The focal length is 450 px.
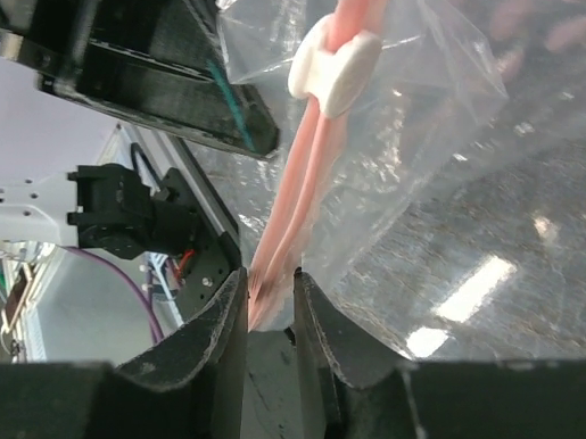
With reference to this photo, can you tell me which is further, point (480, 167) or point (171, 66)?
point (480, 167)

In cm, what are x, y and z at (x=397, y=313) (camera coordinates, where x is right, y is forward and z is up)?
(8.2, 35.2, -7.4)

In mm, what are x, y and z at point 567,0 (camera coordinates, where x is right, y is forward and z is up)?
(189, 312, 151)

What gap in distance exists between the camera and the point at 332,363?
0.077 m

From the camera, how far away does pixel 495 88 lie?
33.7cm

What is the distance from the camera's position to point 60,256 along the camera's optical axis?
0.801 m

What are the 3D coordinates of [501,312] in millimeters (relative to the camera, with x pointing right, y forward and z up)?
(140, 303, -62)

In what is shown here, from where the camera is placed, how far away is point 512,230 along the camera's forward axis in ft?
1.011

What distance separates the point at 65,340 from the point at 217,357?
772 millimetres

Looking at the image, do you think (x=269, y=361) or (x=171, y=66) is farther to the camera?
(x=269, y=361)

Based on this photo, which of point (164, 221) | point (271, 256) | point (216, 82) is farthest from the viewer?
point (164, 221)

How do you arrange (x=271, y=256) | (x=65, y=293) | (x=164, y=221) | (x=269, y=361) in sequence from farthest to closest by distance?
(x=65, y=293)
(x=164, y=221)
(x=269, y=361)
(x=271, y=256)

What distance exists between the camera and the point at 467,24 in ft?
1.158

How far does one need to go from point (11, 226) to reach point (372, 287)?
33.3cm

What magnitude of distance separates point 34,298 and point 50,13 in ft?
2.726

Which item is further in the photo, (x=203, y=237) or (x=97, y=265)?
(x=97, y=265)

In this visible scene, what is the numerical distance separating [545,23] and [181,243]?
0.402m

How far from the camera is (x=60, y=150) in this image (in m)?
0.728

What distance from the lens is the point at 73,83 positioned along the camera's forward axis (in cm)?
16.7

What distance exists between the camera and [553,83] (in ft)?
1.011

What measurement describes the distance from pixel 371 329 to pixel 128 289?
1.304 ft

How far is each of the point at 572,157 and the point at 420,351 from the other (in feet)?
0.554

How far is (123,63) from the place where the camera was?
0.582 feet
